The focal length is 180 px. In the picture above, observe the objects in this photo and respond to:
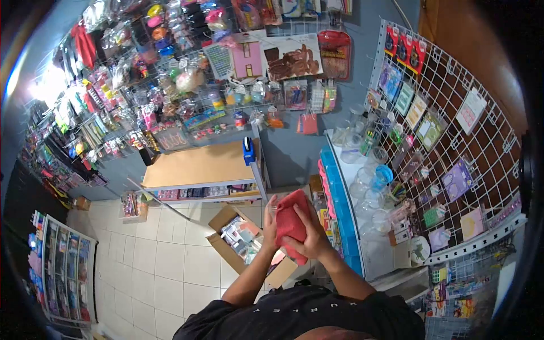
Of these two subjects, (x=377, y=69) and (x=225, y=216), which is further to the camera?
(x=225, y=216)

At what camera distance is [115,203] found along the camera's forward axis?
1.635 m

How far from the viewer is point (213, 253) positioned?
1.449m

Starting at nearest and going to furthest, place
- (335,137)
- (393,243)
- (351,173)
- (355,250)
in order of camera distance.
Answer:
(393,243), (355,250), (351,173), (335,137)

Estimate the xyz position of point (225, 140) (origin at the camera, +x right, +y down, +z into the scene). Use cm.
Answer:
(-26.6, -21.2, 109.4)

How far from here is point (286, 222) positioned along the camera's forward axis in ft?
1.344

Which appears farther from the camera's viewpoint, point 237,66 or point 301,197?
point 237,66

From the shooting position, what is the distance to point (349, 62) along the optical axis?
64.1 cm

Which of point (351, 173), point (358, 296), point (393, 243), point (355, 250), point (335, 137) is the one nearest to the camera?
point (358, 296)

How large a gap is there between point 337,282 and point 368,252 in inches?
14.96

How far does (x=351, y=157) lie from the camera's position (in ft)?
2.941

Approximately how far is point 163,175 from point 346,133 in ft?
4.002

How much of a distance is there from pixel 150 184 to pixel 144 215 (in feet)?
3.052

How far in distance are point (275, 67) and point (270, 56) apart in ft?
0.194

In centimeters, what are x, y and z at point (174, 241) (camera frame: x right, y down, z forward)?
(-94.2, 70.0, 151.5)

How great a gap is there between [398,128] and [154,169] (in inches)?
59.20

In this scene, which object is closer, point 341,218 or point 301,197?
point 301,197

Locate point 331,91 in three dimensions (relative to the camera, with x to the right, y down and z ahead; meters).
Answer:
(0.333, -0.415, 0.778)

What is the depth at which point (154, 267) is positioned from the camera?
1368 millimetres

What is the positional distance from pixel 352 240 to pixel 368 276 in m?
0.213

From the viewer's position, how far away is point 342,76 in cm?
71.0

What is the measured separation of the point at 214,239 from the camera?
0.897 metres

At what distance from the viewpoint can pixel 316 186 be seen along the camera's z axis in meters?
1.427
